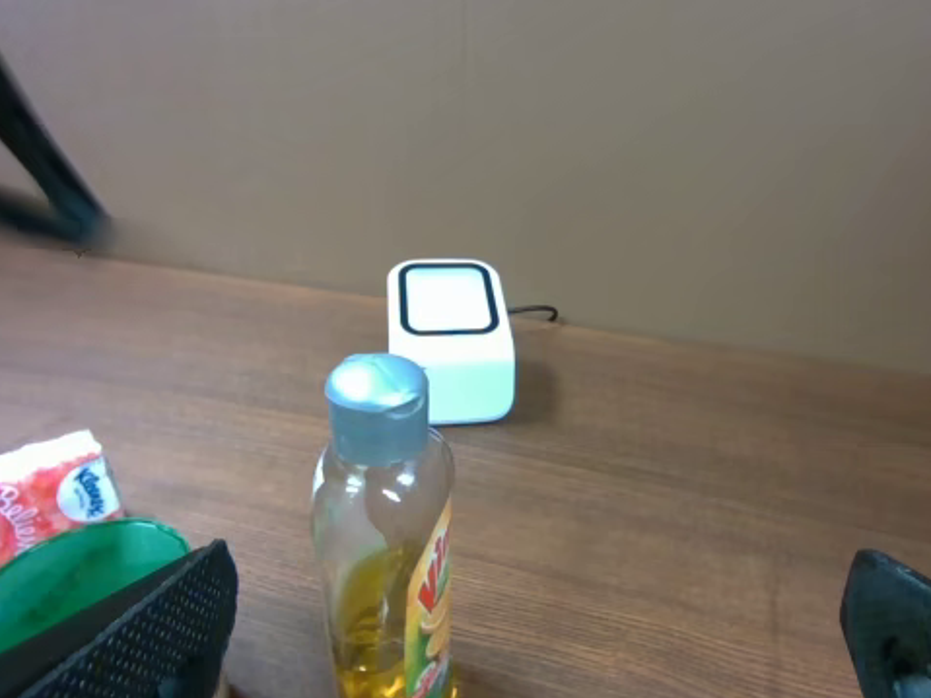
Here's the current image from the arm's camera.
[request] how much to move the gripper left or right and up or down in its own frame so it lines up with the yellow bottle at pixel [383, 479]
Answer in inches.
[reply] left: 1.9 in / down: 1.9 in
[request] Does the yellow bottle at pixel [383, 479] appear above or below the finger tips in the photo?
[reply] above
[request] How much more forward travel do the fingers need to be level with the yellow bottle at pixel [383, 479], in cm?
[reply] approximately 9.0 cm
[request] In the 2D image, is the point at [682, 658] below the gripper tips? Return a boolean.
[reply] true
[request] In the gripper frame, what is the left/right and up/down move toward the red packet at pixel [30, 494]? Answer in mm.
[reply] left: 243 mm / down: 115 mm
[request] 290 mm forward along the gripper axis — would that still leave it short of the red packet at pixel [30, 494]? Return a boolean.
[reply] false
